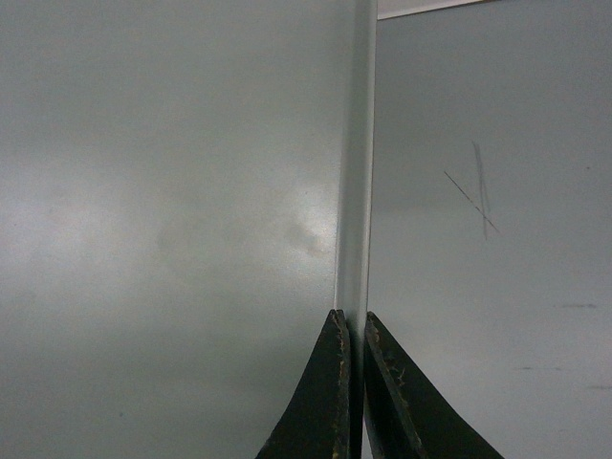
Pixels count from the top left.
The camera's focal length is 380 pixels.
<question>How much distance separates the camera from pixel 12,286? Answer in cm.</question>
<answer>13.0</answer>
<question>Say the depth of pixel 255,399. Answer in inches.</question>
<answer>4.2</answer>
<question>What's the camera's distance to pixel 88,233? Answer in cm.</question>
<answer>12.5</answer>
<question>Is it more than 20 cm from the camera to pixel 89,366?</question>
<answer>no</answer>
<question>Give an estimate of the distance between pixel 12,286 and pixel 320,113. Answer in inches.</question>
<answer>4.7</answer>
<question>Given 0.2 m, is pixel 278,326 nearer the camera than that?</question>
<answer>yes</answer>
